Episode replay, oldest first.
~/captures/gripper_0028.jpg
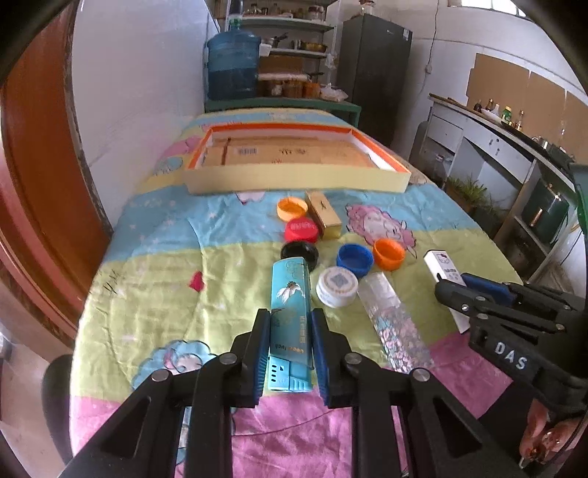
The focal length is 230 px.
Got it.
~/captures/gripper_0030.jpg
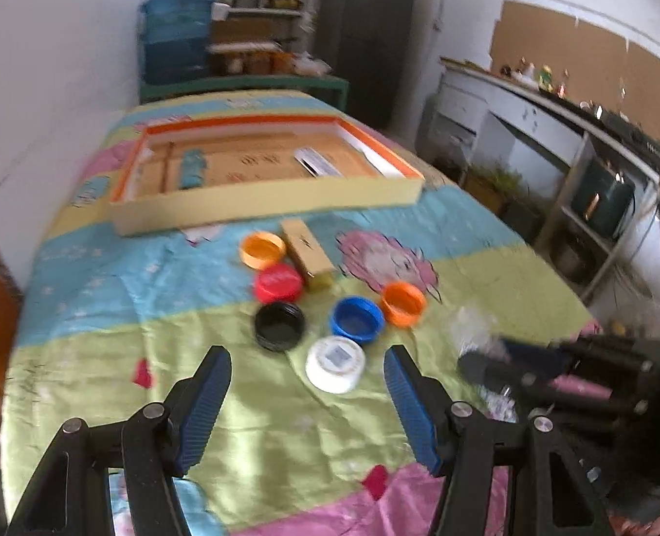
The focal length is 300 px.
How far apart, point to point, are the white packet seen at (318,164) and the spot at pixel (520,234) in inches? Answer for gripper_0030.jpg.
Around 47.7 inches

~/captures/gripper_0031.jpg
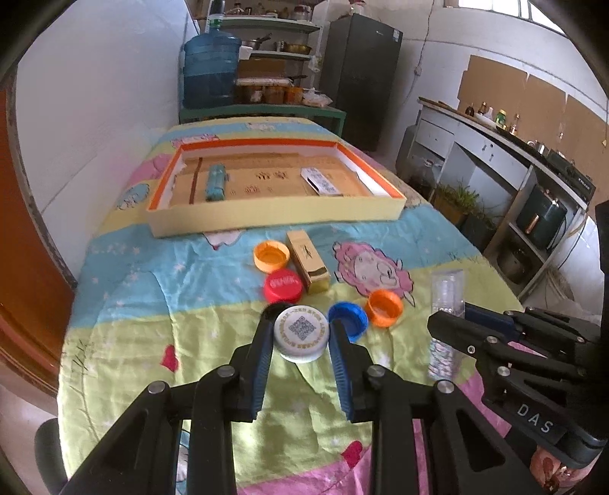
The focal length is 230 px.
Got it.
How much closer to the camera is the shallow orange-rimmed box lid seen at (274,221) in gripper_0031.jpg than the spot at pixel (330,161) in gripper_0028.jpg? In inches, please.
3.6 inches

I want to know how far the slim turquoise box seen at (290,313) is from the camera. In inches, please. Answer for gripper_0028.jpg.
Around 4.6 inches

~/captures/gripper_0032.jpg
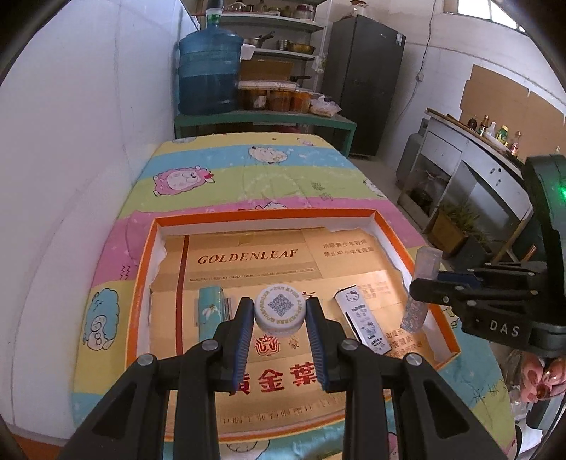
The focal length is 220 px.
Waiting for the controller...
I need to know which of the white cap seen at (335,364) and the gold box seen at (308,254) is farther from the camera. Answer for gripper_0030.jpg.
The gold box

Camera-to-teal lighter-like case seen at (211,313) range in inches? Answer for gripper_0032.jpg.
Around 6.9 inches

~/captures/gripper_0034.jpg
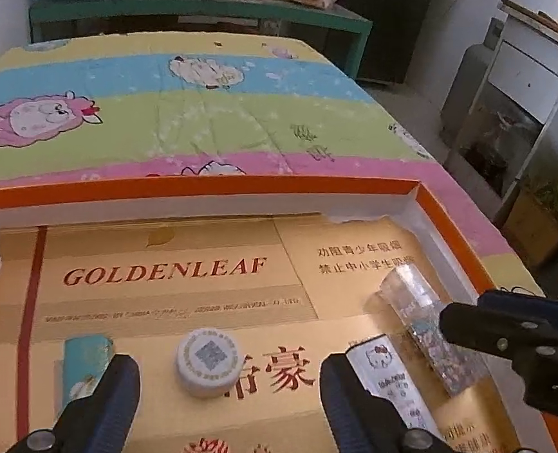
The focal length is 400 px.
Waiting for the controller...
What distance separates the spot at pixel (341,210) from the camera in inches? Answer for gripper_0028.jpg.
Around 9.6 inches

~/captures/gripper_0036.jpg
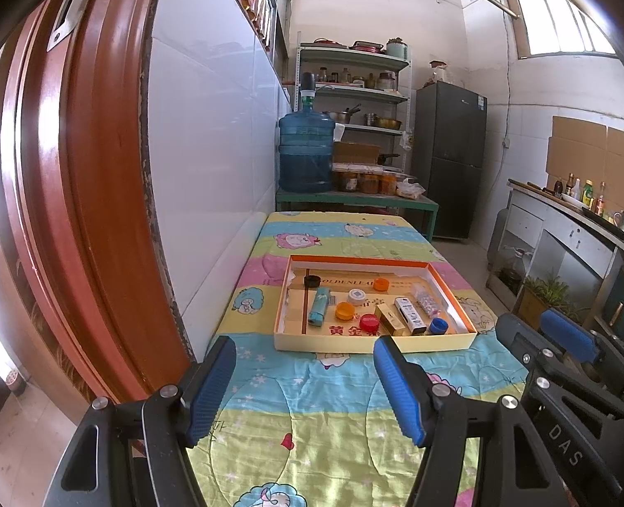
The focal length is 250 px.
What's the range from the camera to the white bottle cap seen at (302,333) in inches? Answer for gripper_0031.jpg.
Around 4.6 inches

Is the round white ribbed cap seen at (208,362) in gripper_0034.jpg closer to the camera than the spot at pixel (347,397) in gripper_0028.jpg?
Nope

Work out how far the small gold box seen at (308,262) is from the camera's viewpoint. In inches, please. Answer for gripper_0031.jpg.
Around 7.5 inches

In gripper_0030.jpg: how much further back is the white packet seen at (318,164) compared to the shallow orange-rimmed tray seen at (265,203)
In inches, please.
Around 3.0 inches

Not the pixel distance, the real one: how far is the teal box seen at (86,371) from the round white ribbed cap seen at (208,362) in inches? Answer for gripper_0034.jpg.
Around 2.1 inches

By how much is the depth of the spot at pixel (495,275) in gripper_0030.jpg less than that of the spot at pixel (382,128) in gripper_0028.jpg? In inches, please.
66.4 inches

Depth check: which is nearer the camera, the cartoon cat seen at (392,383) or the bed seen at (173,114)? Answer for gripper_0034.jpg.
The cartoon cat

